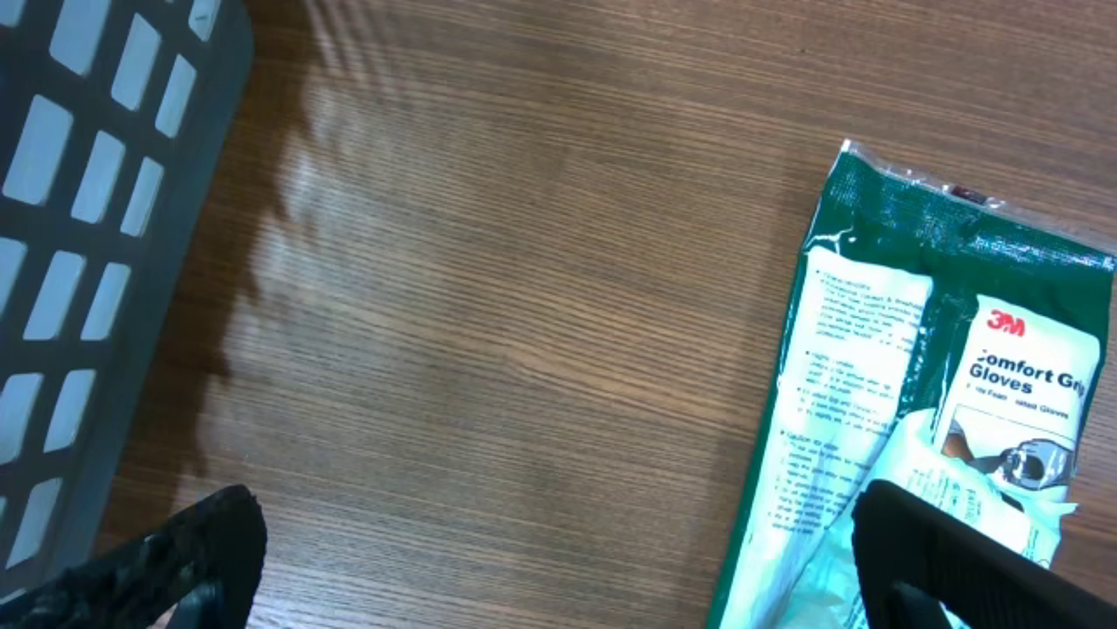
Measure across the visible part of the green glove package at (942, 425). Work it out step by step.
Real span ~ 12.8 cm
Edges: (773, 383), (1074, 459)
Span in pixels = sqrt((1074 - 773)**2 + (459 - 383)**2) = 310 px
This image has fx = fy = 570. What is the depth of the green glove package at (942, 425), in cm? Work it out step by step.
Depth = focal length * real span / span in pixels = 570 * 12.8 / 310 = 23.5 cm
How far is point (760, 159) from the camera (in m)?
0.25
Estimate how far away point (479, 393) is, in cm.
23.8
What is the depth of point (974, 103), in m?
0.25
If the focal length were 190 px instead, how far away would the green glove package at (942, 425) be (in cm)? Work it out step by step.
Depth = focal length * real span / span in pixels = 190 * 12.8 / 310 = 7.8 cm
